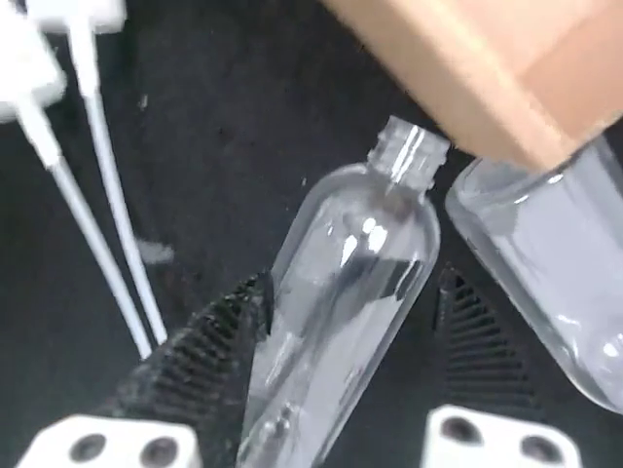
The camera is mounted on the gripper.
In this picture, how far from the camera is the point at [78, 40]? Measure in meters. 0.124 m
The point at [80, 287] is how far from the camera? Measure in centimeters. 15.3 cm
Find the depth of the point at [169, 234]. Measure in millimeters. 149 mm
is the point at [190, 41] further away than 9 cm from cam Yep
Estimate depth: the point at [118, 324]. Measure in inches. 6.2 in
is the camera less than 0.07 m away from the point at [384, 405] Nope
